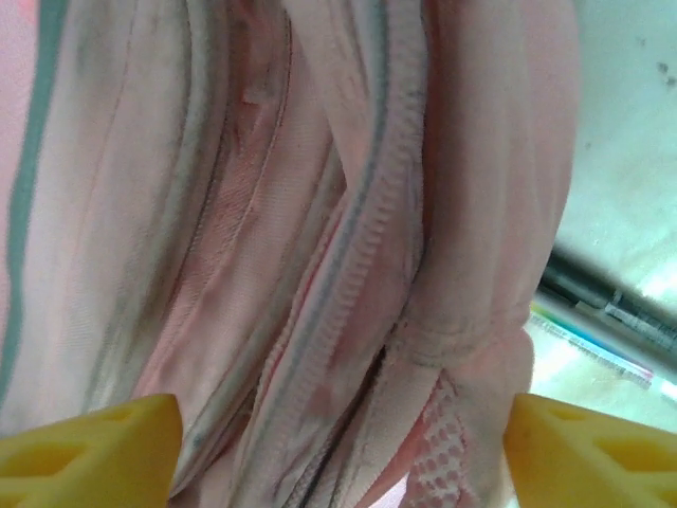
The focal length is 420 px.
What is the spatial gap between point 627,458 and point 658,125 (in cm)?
9.4

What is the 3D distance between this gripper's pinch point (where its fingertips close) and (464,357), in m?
0.03

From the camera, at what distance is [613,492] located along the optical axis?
0.194 ft

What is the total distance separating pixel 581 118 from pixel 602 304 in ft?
0.20

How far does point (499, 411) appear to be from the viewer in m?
0.09

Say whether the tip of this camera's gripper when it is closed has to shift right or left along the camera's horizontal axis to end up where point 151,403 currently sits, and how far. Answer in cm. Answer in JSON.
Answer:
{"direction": "left", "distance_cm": 3.8}

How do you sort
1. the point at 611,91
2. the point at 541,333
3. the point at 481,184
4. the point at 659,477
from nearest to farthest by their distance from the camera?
1. the point at 659,477
2. the point at 481,184
3. the point at 611,91
4. the point at 541,333

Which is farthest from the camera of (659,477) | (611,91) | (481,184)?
(611,91)

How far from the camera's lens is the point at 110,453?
0.221 feet

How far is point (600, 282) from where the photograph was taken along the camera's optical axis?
13.6 centimetres

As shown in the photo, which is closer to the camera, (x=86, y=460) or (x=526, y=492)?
(x=86, y=460)

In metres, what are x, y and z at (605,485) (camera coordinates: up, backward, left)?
(-0.033, -0.061, -0.039)

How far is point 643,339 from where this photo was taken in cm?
13.9

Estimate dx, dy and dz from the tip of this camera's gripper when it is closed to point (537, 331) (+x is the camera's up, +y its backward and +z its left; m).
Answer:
(0.008, -0.060, -0.073)

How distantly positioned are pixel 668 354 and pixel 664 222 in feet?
0.15

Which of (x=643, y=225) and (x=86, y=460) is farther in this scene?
(x=643, y=225)

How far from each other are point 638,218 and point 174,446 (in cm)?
14.5

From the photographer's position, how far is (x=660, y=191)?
0.400 feet

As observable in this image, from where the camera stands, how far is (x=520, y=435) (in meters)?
0.09

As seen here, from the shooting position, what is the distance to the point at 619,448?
0.07 m

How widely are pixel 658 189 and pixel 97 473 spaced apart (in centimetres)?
15.4

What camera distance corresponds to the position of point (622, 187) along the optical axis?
125 mm

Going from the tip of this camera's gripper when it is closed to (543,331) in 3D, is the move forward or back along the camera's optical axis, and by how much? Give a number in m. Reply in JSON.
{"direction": "forward", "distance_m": 0.058}

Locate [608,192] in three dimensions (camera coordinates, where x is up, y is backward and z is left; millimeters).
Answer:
(21, -127, -83)

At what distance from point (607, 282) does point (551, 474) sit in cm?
8.5

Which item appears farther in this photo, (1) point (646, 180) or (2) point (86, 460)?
(1) point (646, 180)

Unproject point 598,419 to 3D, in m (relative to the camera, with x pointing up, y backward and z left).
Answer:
(-0.030, -0.077, -0.048)
